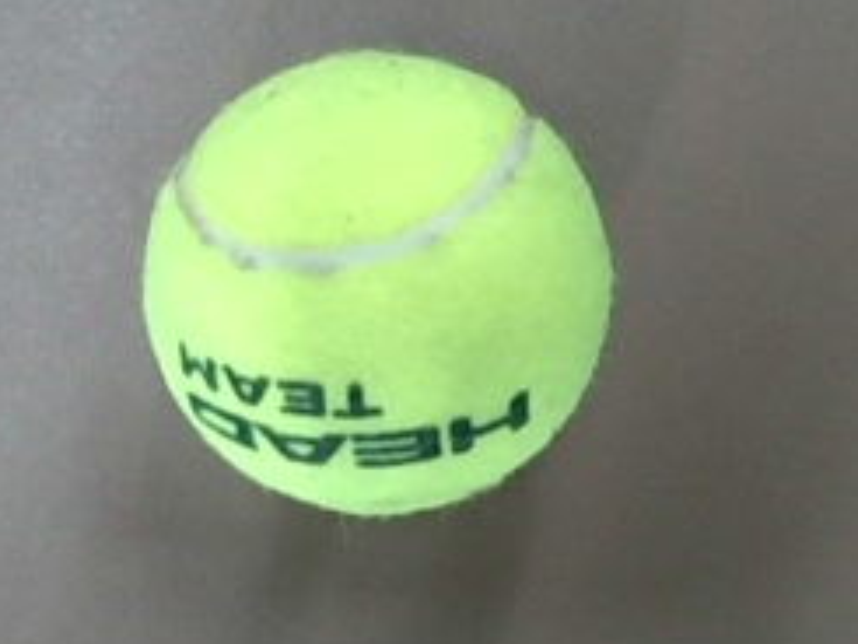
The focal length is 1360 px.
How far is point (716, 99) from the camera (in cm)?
22.5
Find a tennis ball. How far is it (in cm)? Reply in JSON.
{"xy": [376, 239], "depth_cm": 17.0}
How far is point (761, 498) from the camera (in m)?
0.232
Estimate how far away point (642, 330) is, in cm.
22.9
